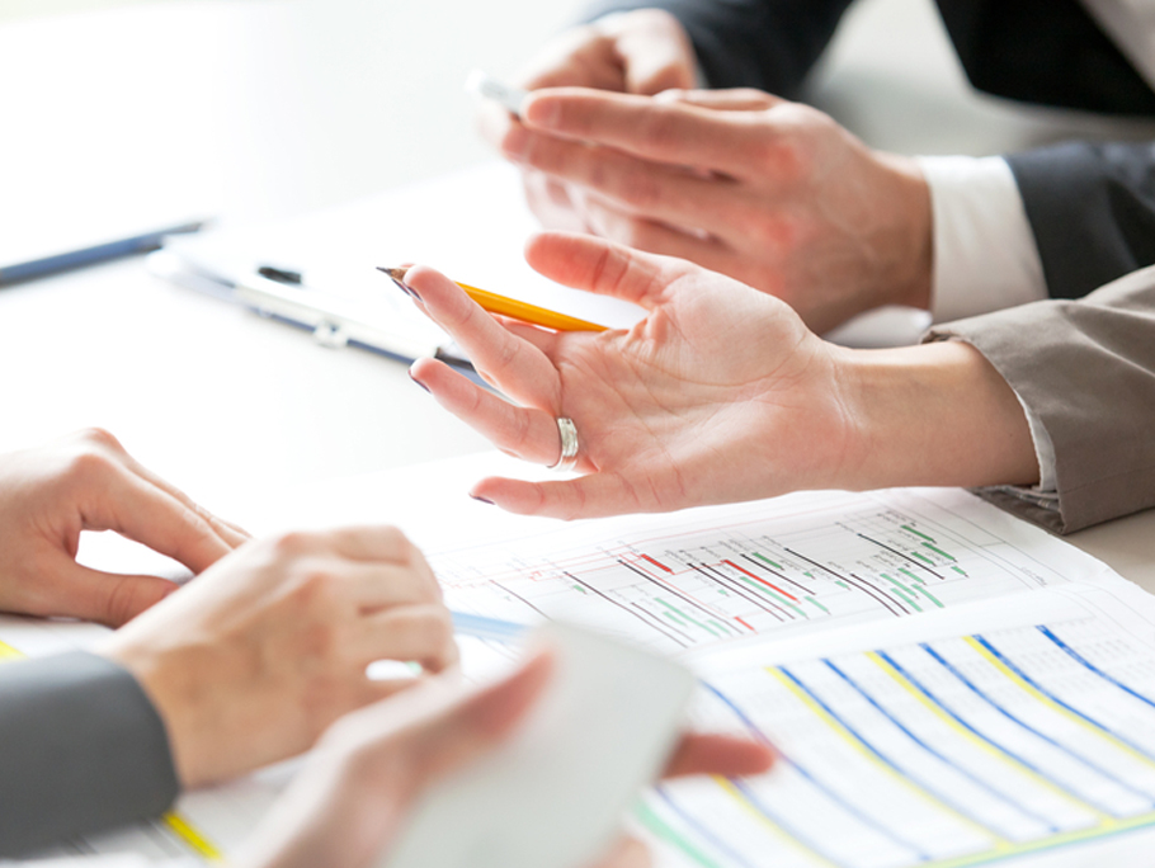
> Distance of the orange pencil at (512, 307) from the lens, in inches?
26.0
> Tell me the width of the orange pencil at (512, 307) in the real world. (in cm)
0.7
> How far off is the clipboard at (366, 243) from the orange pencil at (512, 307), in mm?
189
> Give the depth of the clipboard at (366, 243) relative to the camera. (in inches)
32.6
